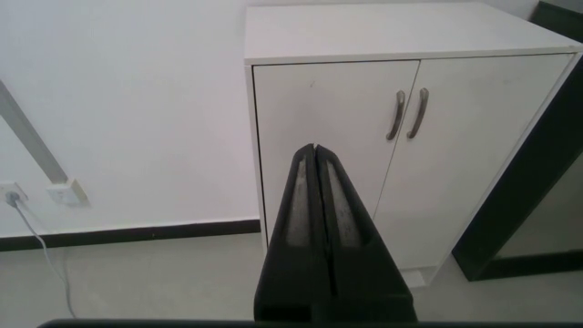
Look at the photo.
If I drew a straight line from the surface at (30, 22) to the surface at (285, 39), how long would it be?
526 millimetres
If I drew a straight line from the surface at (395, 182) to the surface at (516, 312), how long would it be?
709 millimetres
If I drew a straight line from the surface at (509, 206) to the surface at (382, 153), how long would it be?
467 millimetres
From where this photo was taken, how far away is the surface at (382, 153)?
530 millimetres
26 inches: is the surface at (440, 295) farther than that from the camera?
Yes
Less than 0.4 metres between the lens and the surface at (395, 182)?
No
